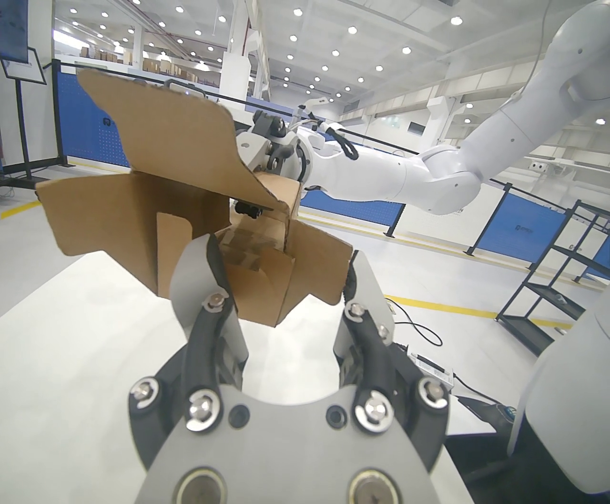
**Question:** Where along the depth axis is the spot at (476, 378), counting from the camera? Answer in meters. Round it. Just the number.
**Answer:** 1.27

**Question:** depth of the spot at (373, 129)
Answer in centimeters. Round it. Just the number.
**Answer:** 563

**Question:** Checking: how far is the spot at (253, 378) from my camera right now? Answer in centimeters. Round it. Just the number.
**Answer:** 30

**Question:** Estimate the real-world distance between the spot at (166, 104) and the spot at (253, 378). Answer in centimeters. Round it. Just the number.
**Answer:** 31

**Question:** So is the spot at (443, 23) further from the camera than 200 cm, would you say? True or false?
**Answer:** True.

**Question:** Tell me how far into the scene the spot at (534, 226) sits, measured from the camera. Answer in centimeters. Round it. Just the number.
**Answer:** 324

